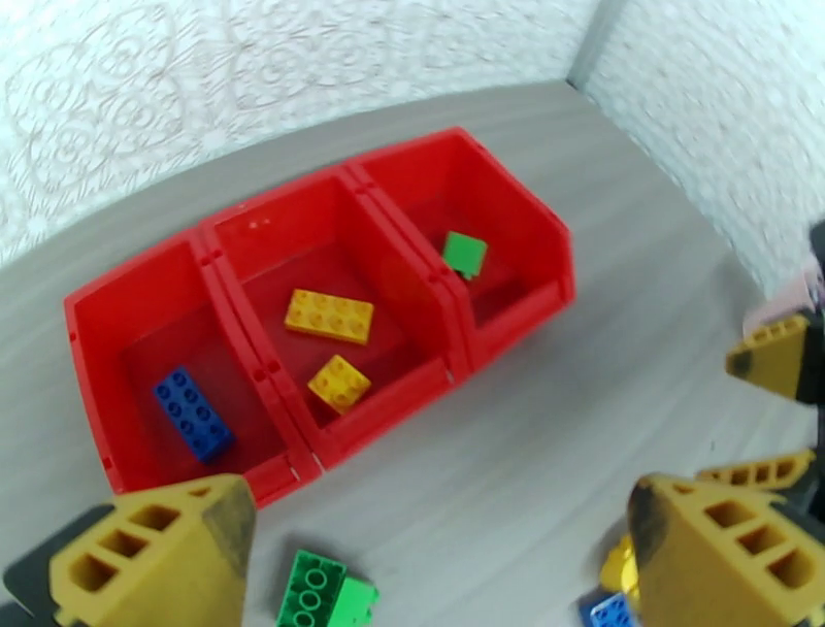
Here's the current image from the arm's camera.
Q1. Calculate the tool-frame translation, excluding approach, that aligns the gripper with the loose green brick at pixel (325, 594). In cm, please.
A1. left by 6.9 cm, down by 17.8 cm

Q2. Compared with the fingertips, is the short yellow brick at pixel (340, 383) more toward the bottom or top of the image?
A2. top

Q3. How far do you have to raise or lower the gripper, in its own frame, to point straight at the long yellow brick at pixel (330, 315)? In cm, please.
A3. down by 7.2 cm

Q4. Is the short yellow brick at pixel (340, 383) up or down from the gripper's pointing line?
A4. down

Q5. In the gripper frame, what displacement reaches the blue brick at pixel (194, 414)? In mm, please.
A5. left by 163 mm, down by 100 mm, forward by 132 mm

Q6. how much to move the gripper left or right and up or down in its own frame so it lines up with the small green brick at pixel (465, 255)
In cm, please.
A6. right by 2.8 cm, down by 4.6 cm

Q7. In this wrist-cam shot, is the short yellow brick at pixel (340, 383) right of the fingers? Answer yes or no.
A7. no

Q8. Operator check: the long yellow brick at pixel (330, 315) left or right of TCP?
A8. left

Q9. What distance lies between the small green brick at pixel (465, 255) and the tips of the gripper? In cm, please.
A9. 28.3 cm

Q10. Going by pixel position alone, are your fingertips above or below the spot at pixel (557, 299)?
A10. below

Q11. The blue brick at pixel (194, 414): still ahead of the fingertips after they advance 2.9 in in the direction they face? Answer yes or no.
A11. yes

